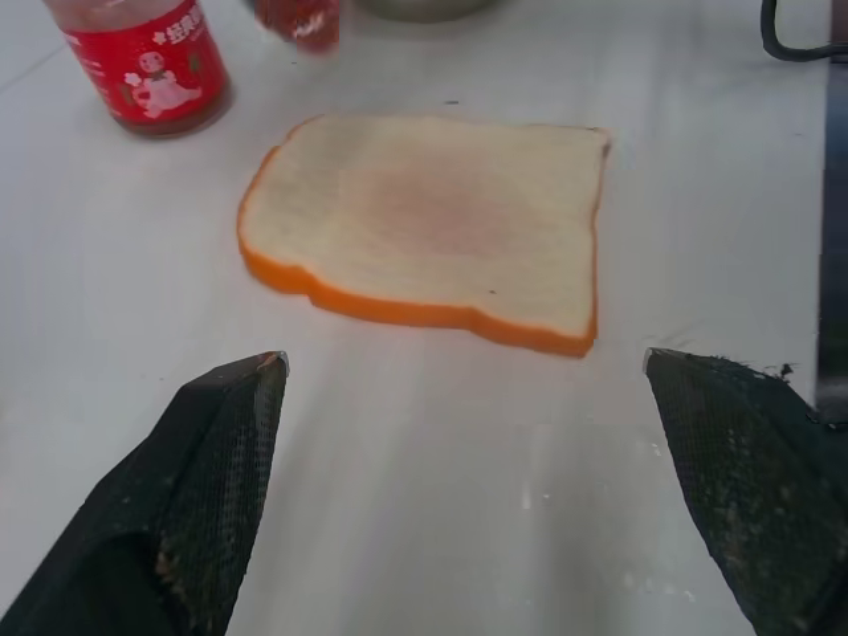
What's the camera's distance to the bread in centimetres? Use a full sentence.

From the viewpoint of this photo, the bread is 20.0 cm away.

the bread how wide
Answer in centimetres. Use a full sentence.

The physical width of the bread comes out to 13.5 cm.

